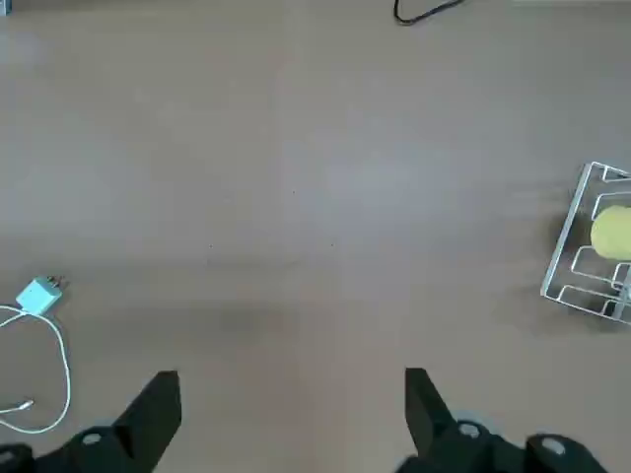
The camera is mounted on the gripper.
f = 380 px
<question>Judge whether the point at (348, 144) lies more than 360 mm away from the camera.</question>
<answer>Yes</answer>
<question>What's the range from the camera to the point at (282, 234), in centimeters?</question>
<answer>60.3 cm</answer>
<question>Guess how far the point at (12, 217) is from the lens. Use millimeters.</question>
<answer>594 mm</answer>
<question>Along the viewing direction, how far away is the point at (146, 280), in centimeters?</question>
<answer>60.4 cm</answer>
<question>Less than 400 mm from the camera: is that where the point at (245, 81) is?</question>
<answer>No</answer>
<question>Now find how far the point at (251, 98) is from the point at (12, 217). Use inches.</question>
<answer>16.5 in</answer>
